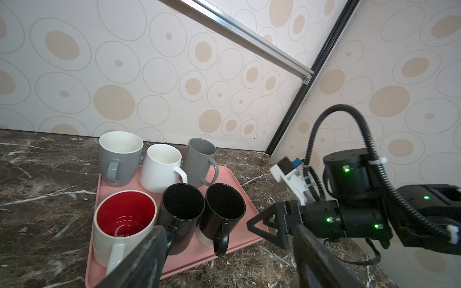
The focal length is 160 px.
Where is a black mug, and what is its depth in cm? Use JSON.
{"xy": [224, 202], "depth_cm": 37.7}
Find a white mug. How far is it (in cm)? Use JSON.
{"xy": [160, 170], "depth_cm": 37.3}
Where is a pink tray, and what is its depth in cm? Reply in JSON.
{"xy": [197, 254], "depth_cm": 32.5}
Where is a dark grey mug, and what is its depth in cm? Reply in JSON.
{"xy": [194, 171], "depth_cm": 43.9}
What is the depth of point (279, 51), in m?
0.61
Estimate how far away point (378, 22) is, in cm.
61.0
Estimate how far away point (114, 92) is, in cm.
48.1
